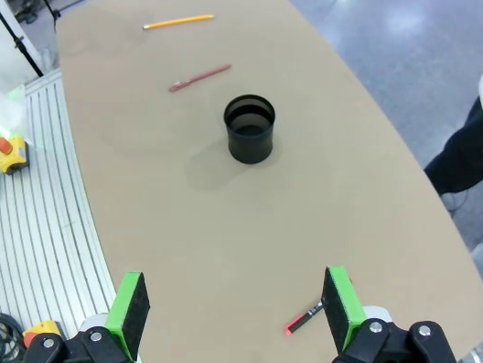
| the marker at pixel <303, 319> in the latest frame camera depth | 0.48 m. |
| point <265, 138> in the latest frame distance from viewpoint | 0.53 m. |
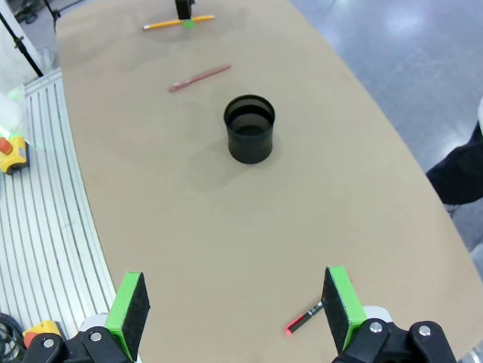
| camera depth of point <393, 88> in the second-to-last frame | 1.81 m. |
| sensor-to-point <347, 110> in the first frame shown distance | 0.64 m. |
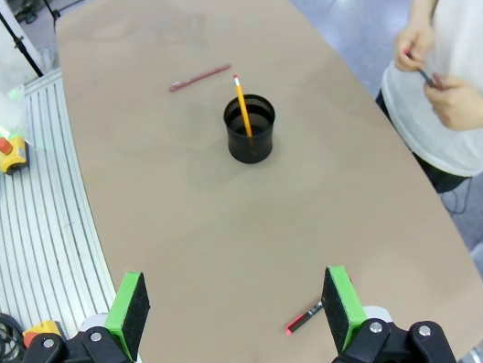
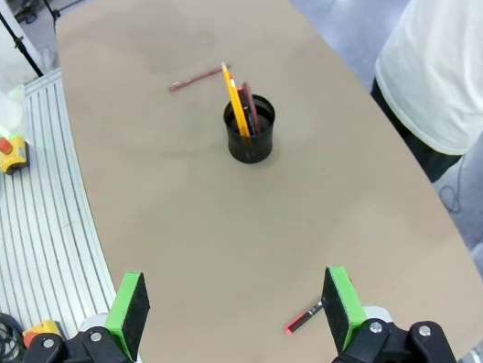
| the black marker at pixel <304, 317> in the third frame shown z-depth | 0.48 m. |
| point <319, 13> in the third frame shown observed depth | 2.08 m. |
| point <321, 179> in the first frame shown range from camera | 0.58 m. |
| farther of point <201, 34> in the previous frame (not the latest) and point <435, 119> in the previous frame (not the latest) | Point <201, 34> in the previous frame (not the latest). |
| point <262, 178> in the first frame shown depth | 0.59 m. |
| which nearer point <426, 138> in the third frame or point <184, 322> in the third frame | Point <184, 322> in the third frame. |
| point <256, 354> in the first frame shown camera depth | 0.47 m. |
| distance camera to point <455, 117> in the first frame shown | 1.72 m. |
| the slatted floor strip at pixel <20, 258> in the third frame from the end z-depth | 0.68 m. |
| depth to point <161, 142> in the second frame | 0.62 m. |
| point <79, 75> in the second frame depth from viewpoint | 0.71 m. |
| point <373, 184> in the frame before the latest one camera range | 0.57 m. |
